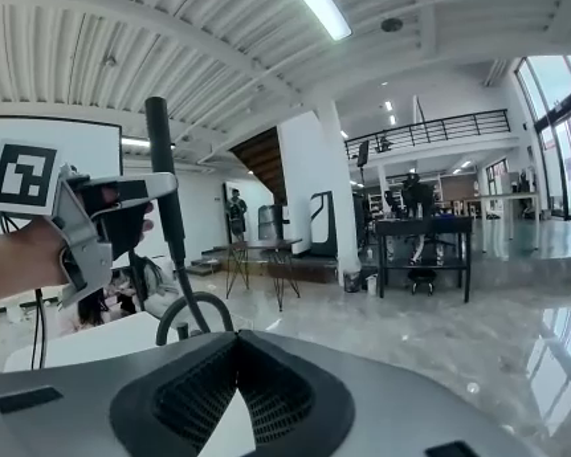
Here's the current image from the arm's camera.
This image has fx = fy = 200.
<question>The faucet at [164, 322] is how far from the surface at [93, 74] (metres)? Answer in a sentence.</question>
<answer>That's roughly 2.78 metres.</answer>
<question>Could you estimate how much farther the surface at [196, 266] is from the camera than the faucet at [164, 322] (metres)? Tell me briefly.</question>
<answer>3.87 metres, approximately.</answer>
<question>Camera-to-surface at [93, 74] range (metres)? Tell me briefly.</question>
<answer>Close to 1.23 metres.</answer>
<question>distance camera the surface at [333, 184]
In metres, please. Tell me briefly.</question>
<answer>Roughly 2.84 metres from the viewpoint.</answer>
